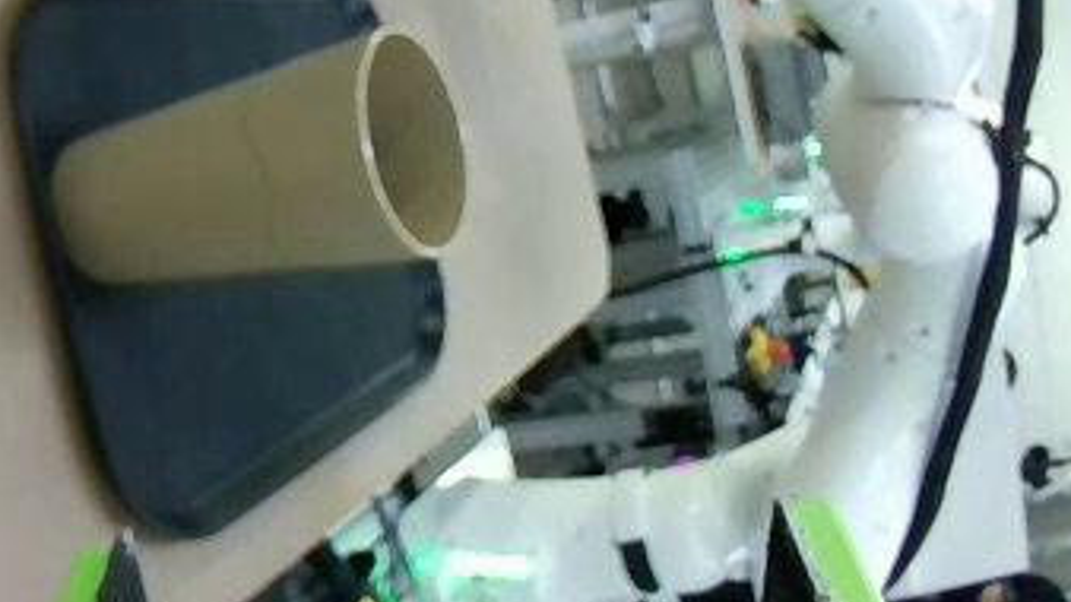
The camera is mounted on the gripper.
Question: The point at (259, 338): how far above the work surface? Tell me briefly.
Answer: Its height is 0.0 centimeters.

